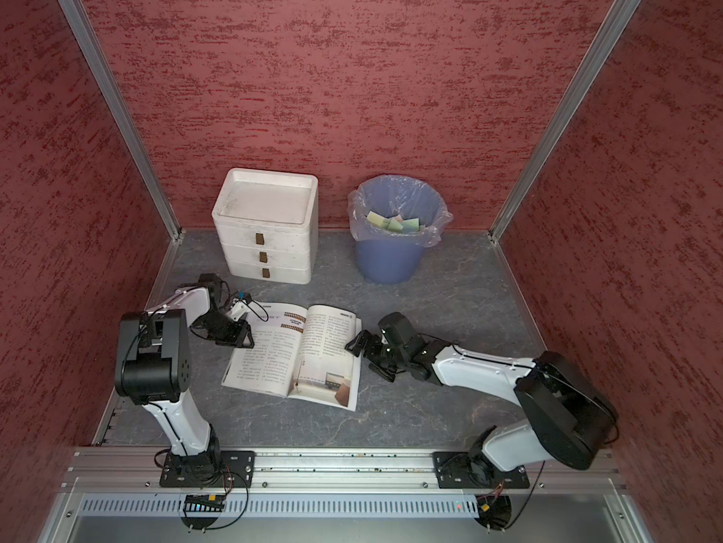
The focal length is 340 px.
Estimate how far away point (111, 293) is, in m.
0.913
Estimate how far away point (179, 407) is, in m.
0.534
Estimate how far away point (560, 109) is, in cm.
90.5
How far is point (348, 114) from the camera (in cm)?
92.4
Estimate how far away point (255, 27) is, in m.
0.767
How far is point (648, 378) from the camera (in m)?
0.691
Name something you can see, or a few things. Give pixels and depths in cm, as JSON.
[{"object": "white three-drawer box", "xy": [266, 223], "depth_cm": 90.4}, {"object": "clear bin liner bag", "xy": [383, 196], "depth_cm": 100.6}]
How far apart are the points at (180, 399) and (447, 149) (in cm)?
94.8
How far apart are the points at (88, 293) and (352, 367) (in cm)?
68.0
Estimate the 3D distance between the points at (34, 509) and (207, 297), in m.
0.531
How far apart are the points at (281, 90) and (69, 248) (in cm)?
63.2
